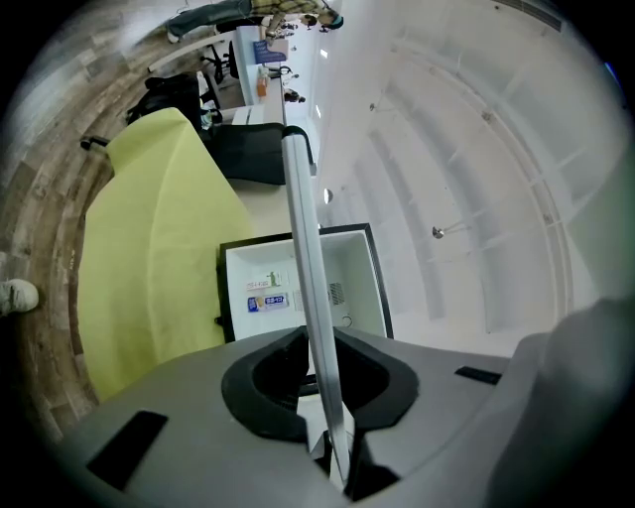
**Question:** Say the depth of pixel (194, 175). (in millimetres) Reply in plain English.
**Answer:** Maybe 297 mm.

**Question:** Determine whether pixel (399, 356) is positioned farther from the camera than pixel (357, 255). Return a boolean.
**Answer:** False

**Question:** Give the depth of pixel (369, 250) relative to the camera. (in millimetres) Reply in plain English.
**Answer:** It's 433 mm away.

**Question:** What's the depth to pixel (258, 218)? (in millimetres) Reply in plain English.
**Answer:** Roughly 817 mm.

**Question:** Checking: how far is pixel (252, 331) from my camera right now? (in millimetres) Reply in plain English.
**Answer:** 434 mm or so.

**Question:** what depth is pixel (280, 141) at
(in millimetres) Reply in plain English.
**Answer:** Around 841 mm.

